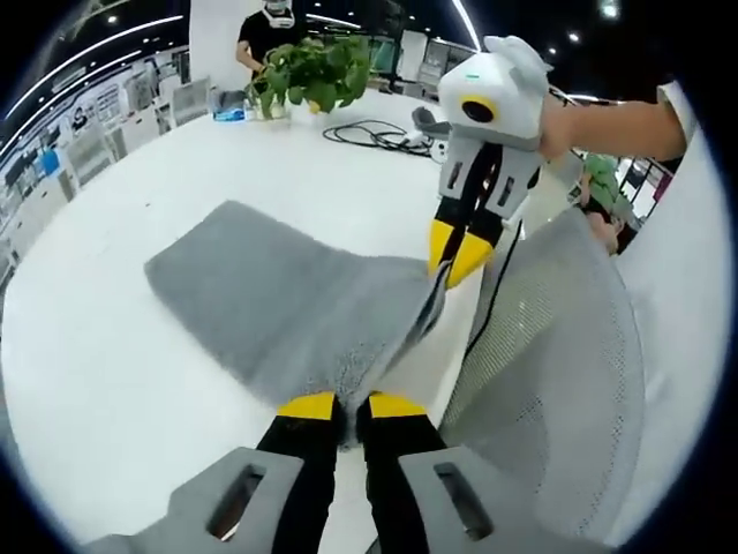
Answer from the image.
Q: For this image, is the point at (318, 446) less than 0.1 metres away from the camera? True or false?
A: true
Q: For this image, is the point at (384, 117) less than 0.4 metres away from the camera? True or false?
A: false
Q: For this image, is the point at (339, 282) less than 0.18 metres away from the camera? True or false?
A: false
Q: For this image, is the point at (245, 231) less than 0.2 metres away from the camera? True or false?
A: false
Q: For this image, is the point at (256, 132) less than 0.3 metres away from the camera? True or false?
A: false
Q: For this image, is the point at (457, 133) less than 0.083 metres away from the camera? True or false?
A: false
